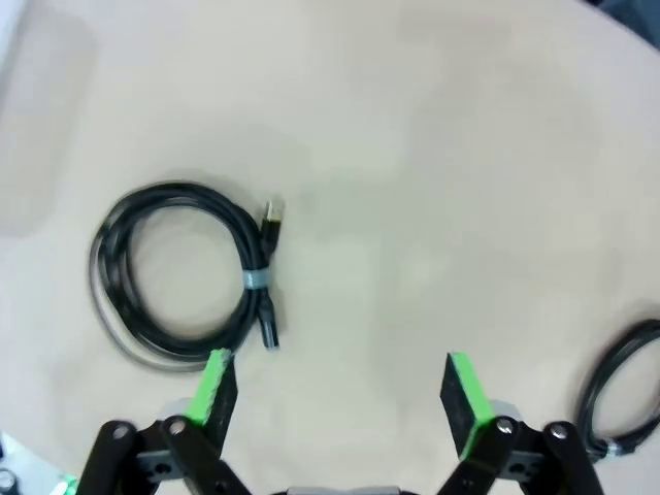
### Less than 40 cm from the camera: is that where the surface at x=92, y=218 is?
yes

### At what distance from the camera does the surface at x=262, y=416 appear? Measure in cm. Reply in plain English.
The surface at x=262, y=416 lies at roughly 28.2 cm from the camera.

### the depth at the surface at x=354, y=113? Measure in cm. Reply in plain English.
In this image, the depth of the surface at x=354, y=113 is roughly 23.5 cm.

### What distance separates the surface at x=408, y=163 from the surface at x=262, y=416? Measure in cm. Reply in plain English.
The direct distance between the surface at x=408, y=163 and the surface at x=262, y=416 works out to 22.4 cm.

